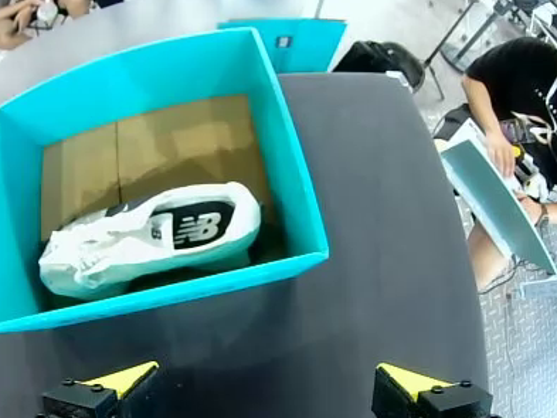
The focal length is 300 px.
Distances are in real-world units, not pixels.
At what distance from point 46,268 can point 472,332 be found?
2.094ft

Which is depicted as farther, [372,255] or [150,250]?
[372,255]

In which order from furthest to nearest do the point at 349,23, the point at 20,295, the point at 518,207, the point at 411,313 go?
the point at 349,23 > the point at 518,207 > the point at 411,313 > the point at 20,295

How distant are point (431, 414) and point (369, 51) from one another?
4.177 ft

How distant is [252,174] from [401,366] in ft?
1.147

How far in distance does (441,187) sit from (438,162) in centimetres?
5.1

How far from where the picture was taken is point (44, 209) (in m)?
0.353

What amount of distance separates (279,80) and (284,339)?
1.356ft

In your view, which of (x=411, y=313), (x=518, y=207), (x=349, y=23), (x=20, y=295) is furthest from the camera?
(x=349, y=23)

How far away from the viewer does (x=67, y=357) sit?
0.985 feet

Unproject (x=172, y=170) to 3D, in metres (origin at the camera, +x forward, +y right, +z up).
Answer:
(0.400, -0.148, 0.057)

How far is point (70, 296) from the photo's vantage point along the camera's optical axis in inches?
11.37

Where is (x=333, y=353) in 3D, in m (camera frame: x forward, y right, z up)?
(0.357, 0.075, -0.189)

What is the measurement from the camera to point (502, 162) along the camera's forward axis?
2.320 ft

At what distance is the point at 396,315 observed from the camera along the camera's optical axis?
1.263 feet

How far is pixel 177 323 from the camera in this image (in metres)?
0.342

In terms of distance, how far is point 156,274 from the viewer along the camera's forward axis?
337 millimetres

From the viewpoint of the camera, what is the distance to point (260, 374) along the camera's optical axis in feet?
1.102

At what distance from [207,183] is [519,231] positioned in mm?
668

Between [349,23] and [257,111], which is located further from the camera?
[349,23]

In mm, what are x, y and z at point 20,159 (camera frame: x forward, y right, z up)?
(311, -370, 94)

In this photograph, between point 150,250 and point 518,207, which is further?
point 518,207

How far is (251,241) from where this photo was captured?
1.018 feet
